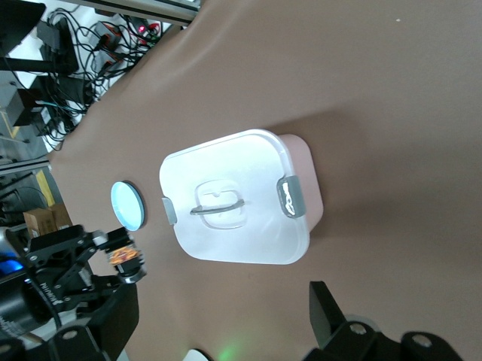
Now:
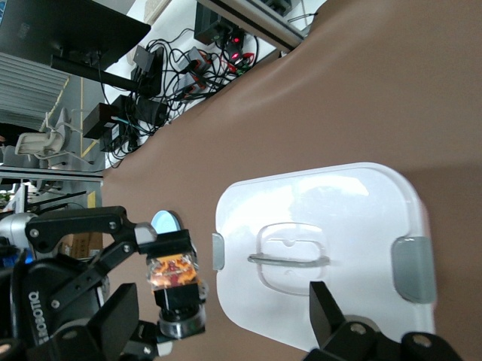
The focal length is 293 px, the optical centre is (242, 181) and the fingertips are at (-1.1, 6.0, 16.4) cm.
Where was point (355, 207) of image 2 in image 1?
[251, 163]
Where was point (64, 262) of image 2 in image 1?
[55, 264]
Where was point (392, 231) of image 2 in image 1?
[275, 175]
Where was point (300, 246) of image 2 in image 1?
[224, 195]
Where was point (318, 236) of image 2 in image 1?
[234, 186]
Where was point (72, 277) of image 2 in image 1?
[63, 271]
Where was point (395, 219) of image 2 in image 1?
[275, 167]
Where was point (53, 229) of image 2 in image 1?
[44, 252]
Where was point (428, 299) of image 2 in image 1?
[301, 213]
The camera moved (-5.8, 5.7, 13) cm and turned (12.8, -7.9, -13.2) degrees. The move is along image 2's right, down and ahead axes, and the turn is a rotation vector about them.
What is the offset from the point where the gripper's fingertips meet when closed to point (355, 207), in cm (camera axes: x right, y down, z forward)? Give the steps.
Same point in image 1: (251, 163)
Lens distortion: small
With the camera's turn undone = (251, 163) rotated by (-12.8, 7.9, 13.2) degrees = (288, 236)
Shift in x = 288 - 355 = -67 px
Pixels from centre = 288 - 242 = 46 px
Depth = (focal length · move right - pixels from centre · move ahead) / shift = (293 · (-5.8) - 46 · 13) / (-67) = (-1699.4 - 598) / (-67) = -2297.4 / (-67) = 34.3 cm
Right of the camera = (x - centre x) · depth / focal length = (355 - 242) · 34.3 / 293 = 13.2 cm
Down from the camera = (y - centre y) · depth / focal length = (207 - 181) · 34.3 / 293 = 3.0 cm
From the fingertips = (right, down, depth) - fingertips = (13.2, 3.0, 34.3) - (-1.1, 6.0, 16.4) = (14.3, -3.0, 17.9) cm
If I closed now, would that point be between the fingertips? no
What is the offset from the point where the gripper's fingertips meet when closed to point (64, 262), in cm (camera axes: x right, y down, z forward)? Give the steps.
Same point in image 1: (55, 264)
Lens distortion: small, but the parallax is too slight for a reliable depth
Depth ≈ 23.0 cm
Right of the camera ≈ -14.2 cm
Down from the camera ≈ 6.4 cm
From the fingertips = (right, down, depth) - fingertips = (-14.2, 6.4, 23.0) - (-1.1, 6.0, 16.4) = (-13.1, 0.4, 6.6) cm
If I closed now, would that point be between the fingertips? no
